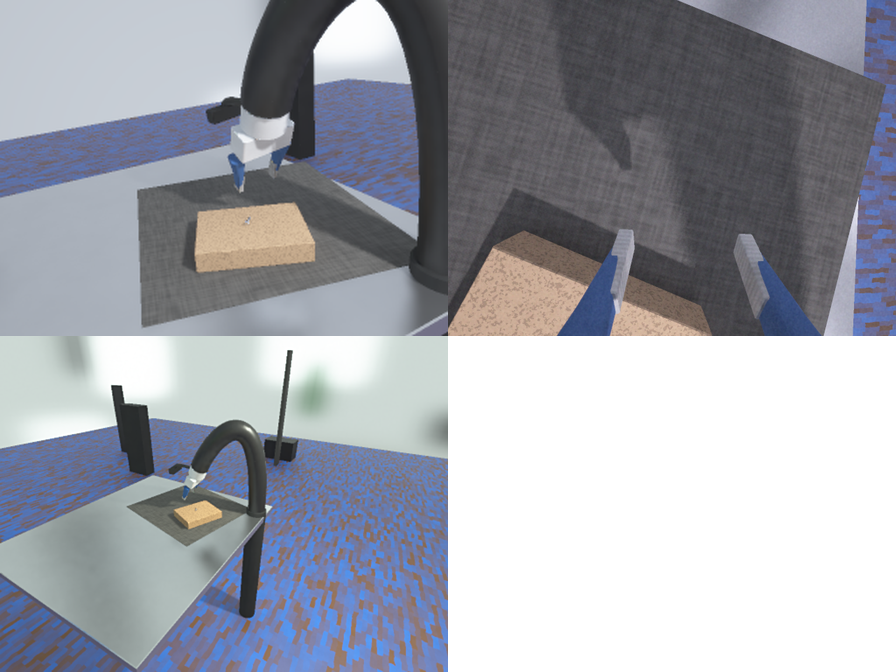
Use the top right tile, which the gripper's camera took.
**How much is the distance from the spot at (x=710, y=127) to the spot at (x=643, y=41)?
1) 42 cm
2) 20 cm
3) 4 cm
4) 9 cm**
4) 9 cm

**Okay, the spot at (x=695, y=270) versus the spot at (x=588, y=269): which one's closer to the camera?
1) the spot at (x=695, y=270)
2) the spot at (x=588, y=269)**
2) the spot at (x=588, y=269)

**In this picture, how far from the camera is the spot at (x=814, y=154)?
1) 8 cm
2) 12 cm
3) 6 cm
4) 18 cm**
4) 18 cm

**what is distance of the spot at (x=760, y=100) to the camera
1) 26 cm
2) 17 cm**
2) 17 cm

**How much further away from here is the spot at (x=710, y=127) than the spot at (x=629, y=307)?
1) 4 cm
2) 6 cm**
1) 4 cm

